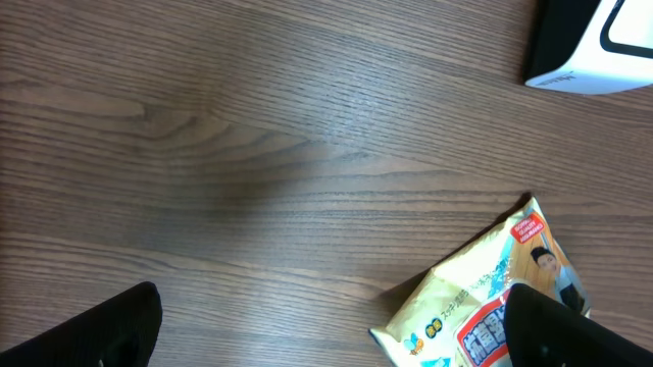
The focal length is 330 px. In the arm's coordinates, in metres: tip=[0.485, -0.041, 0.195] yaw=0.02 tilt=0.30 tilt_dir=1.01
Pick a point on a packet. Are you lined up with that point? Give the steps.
Packet: at (443, 332)
Where the gripper would land: (288, 175)
Offset right in the image ~ 0.147 m
Offset up in the image ~ -0.153 m
Image right, in the arm's axes = (cos(yaw), sin(yaw)) = (cos(0.02), sin(0.02)) = (1.000, 0.020)
Image up, in the arm's axes = (-sin(yaw), cos(yaw)) = (-0.020, 1.000)
Move = offset right * image right + offset up * image up = 0.147 * (1.000, 0.020) + (-0.153) * (-0.020, 1.000) = (0.150, -0.150) m
Target = tip + move = (0.485, -0.041) + (0.150, -0.150) = (0.635, -0.191) m
Length of the move = sqrt(0.150**2 + (-0.150)**2) = 0.212 m
Lined up (within 0.02 m)? 0.212 >= 0.02, so no
